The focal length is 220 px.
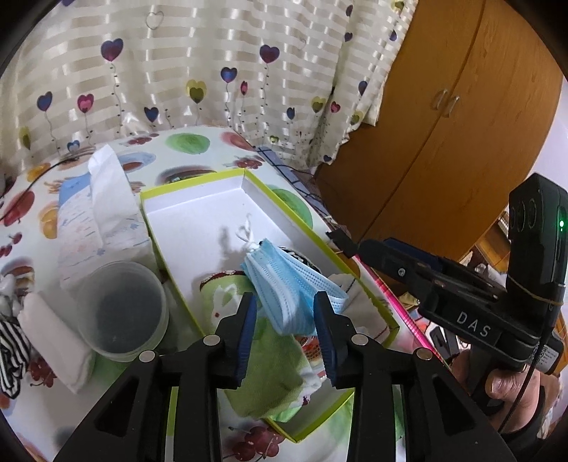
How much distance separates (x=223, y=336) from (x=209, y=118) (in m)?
0.639

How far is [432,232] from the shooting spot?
28.82 inches

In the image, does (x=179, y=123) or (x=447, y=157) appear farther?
(x=447, y=157)

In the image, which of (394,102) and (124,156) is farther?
(394,102)

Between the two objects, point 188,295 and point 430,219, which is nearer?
point 188,295

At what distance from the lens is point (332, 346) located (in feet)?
0.249

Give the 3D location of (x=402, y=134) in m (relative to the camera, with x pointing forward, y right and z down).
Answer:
(0.702, 0.471, -0.423)

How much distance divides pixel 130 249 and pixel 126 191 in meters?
0.044

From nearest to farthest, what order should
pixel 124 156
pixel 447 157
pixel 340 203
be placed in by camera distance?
1. pixel 124 156
2. pixel 447 157
3. pixel 340 203

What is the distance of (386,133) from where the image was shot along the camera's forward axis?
0.748m

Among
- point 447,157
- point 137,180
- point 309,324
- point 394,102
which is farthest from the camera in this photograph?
point 394,102

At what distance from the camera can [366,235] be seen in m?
0.990

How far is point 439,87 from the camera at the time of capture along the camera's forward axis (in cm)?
49.6

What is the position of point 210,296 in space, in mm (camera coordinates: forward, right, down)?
(152, -54, 41)

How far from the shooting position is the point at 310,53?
1.736 ft

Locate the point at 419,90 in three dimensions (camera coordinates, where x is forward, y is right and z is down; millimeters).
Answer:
(564, 521, -575)

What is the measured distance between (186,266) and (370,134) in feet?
2.954

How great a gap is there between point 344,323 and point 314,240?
15.7cm

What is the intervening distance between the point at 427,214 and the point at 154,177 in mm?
887

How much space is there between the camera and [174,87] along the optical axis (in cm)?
41.7

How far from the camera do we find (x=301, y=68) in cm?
56.3

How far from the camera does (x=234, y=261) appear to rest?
0.739 ft

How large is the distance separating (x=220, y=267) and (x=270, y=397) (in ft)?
0.466
